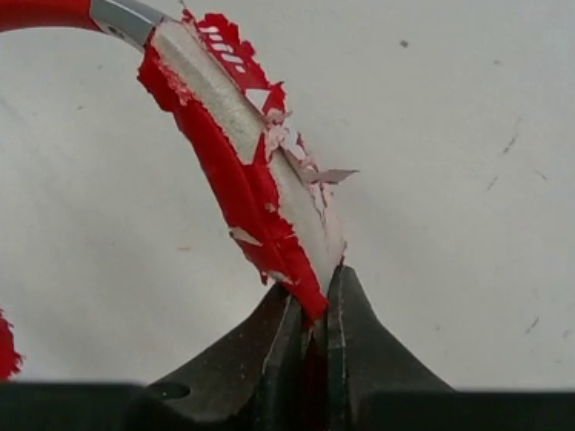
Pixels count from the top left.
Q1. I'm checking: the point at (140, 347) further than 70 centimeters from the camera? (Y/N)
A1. N

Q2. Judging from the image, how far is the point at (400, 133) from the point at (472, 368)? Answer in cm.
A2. about 17.2 centimeters

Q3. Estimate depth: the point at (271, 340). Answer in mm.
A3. about 96 millimeters

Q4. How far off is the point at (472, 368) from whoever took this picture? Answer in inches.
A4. about 15.1 inches

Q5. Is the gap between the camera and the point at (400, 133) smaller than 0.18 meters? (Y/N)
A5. N

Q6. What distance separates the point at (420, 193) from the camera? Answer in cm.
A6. about 42.0 centimeters

